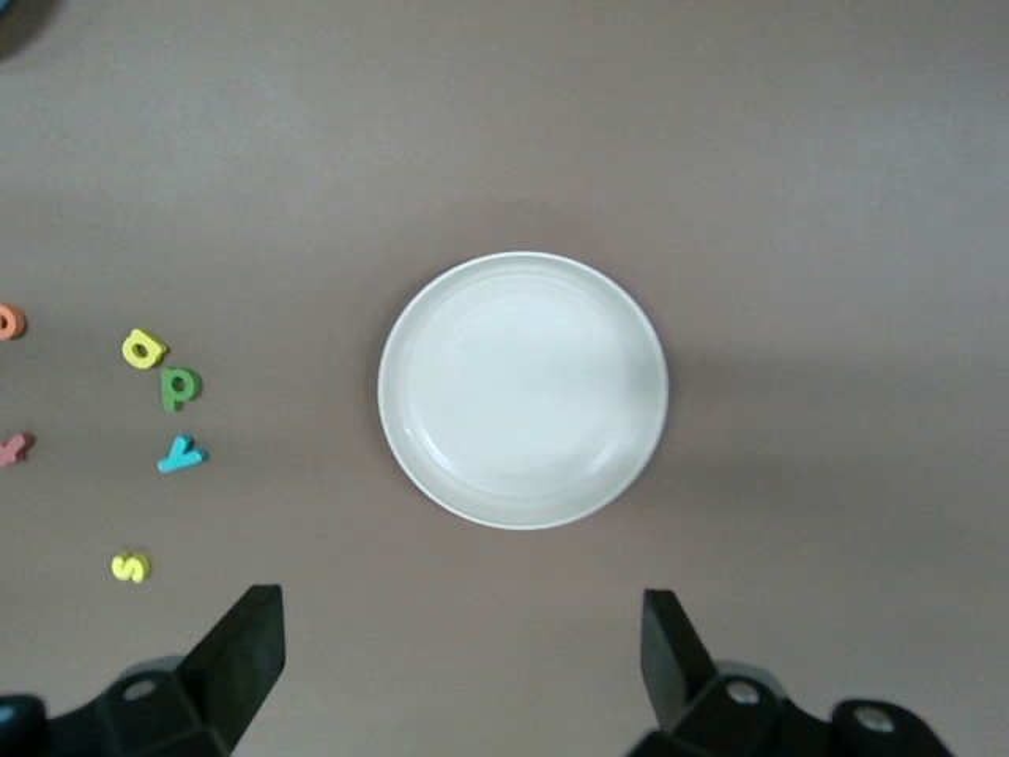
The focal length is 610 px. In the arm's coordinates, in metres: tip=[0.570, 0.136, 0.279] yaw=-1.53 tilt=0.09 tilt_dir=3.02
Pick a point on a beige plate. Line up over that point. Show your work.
Beige plate: at (522, 391)
Where the gripper would land: (495, 383)
Offset right in the image ≈ 0.020 m
Offset up in the image ≈ -0.006 m
Image right, in the arm's axes = (cos(yaw), sin(yaw)) = (cos(-1.53), sin(-1.53)) = (0.041, -0.999)
Image up, in the arm's axes = (-sin(yaw), cos(yaw)) = (0.999, 0.041)
Move = offset right × image right + offset up × image up = 0.020 × (0.041, -0.999) + (-0.006) × (0.999, 0.041) = (-0.005, -0.020) m
Goal = tip + move = (0.570, 0.136) + (-0.005, -0.020) = (0.565, 0.116) m
Length of the move = √((-0.005)² + (-0.020)²) = 0.021 m
Already lined up (within 0.02 m)? 0.021 ≥ 0.02, so no
